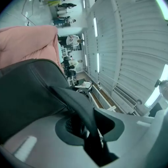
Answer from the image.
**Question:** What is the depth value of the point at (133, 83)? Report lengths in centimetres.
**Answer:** 139.6 cm.

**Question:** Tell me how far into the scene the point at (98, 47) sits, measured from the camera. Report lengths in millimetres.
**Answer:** 2965 mm.

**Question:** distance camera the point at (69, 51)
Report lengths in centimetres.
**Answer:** 400.1 cm.

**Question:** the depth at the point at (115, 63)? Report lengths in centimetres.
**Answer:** 203.9 cm.

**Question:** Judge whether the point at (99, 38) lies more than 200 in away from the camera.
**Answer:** Nope.

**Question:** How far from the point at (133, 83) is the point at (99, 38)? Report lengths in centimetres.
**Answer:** 320.6 cm.

